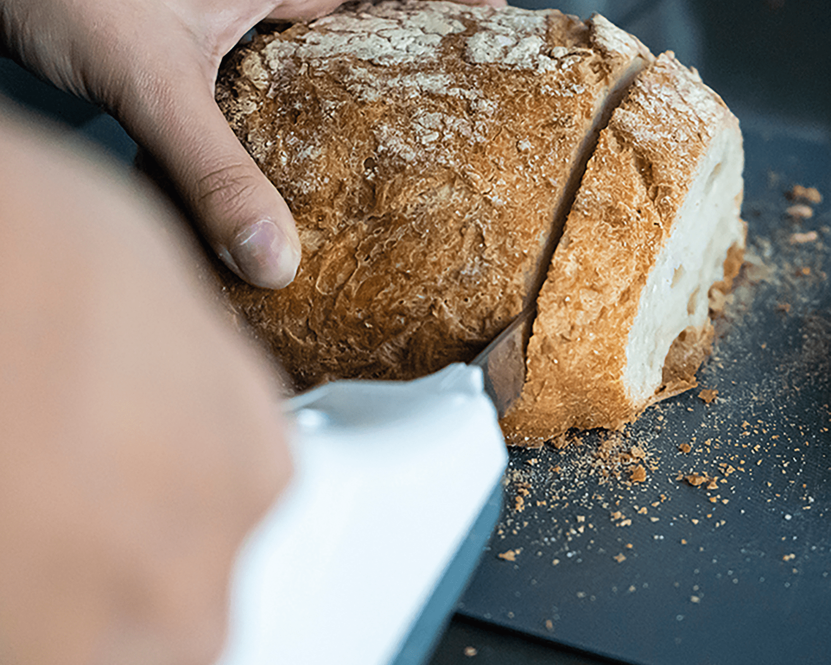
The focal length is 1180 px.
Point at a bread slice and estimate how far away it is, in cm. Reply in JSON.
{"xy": [638, 262], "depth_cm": 34.6}
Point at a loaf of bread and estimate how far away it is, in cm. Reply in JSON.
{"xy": [491, 199], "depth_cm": 34.4}
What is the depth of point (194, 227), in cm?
34.8
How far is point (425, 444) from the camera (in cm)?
25.2
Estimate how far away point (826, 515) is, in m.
0.35
